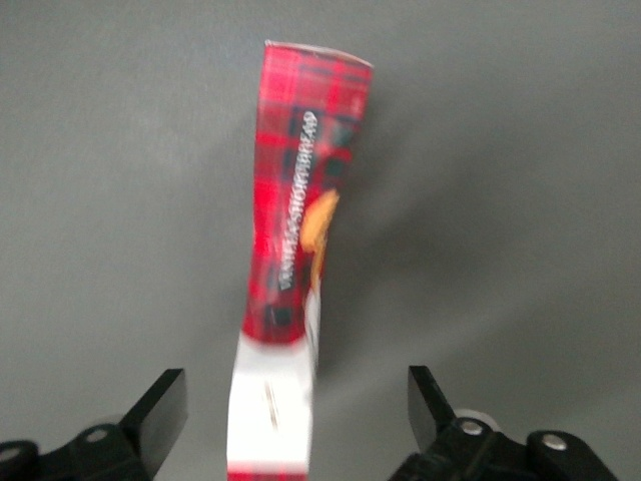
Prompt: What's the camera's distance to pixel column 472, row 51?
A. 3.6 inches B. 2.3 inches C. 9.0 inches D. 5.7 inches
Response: C

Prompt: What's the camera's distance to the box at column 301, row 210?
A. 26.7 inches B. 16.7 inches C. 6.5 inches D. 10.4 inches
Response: C

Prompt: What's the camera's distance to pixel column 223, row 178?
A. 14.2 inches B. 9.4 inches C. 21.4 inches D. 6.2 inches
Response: B

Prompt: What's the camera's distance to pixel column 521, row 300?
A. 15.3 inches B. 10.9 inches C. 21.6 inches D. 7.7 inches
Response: B

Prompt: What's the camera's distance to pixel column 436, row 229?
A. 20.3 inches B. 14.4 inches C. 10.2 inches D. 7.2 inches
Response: C

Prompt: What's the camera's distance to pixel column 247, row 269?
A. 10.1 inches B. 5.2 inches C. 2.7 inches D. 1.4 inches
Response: A

